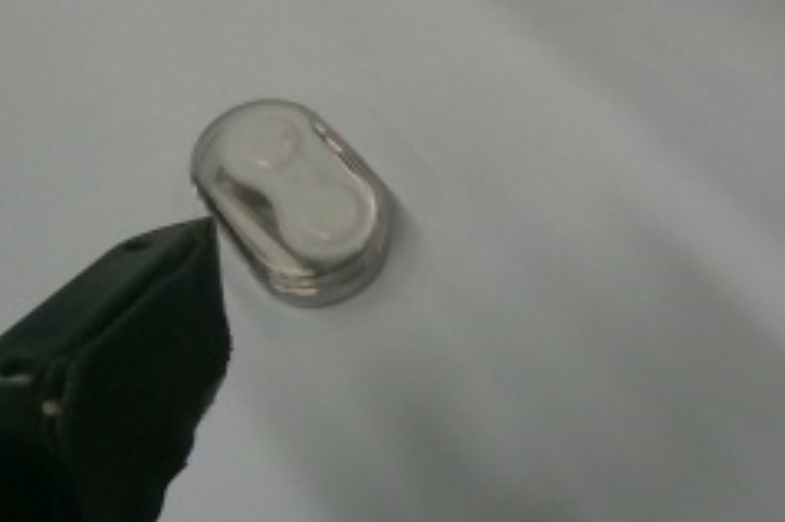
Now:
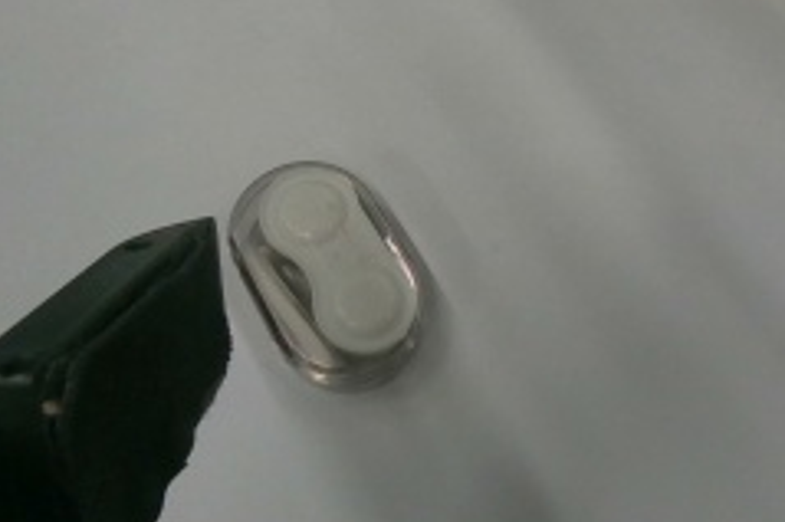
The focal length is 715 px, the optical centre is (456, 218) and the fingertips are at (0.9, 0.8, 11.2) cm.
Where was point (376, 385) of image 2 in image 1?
[347, 295]
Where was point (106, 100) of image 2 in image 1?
[68, 83]
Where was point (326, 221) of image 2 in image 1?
[282, 149]
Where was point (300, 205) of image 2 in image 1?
[256, 138]
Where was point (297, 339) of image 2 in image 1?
[267, 256]
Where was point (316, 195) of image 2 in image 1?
[271, 127]
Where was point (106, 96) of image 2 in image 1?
[67, 80]
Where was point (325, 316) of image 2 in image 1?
[291, 231]
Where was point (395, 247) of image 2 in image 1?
[351, 166]
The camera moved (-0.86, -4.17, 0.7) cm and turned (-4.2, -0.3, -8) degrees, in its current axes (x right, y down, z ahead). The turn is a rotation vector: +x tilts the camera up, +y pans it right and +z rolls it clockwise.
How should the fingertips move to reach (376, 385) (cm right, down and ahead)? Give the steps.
Match in image 1: (347, 295)
Lens distortion: small
With the camera's turn undone = (347, 295) rotated by (4.2, 0.3, 8) degrees = (345, 227)
Disparity in y = 227 − 385 = -158 px
Pixels from centre = 227 − 218 = 9 px
Depth = (focal length × move down − pixels from centre × move ahead) / disparity = (715 × (-4.17) − 9 × 0.7) / (-158) = (-2981.55 − 6.3) / (-158) = -2987.85 / (-158) = 18.9 cm
Right of the camera = (x − centre x) × depth / focal length = (376 − 456) × 18.9 / 715 = -2.1 cm
Down from the camera = (y − centre y) × depth / focal length = (385 − 218) × 18.9 / 715 = 4.4 cm
Offset = (right, down, depth) − fingertips = (-2.1, 4.4, 18.9) − (0.9, 0.8, 11.2) = (-3.0, 3.6, 7.7) cm
Would the fingertips close on that exact spot? no
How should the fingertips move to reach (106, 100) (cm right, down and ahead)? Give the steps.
Match in image 1: (68, 83)
Lens distortion: small
With the camera's turn undone = (68, 83) rotated by (4.2, 0.3, 8) degrees = (92, -25)
Disparity in y = -25 − 100 = -125 px
Pixels from centre = -25 − 218 = -243 px
Depth = (focal length × move down − pixels from centre × move ahead) / disparity = (715 × (-4.17) − (-243) × 0.7) / (-125) = (-2981.55 − (-170.1)) / (-125) = -2811.45 / (-125) = 22.5 cm
Right of the camera = (x − centre x) × depth / focal length = (106 − 456) × 22.5 / 715 = -11.0 cm
Down from the camera = (y − centre y) × depth / focal length = (100 − 218) × 22.5 / 715 = -3.7 cm
Offset = (right, down, depth) − fingertips = (-11.0, -3.7, 22.5) − (0.9, 0.8, 11.2) = (-11.9, -4.5, 11.3) cm
Would the fingertips close on that exact spot? no
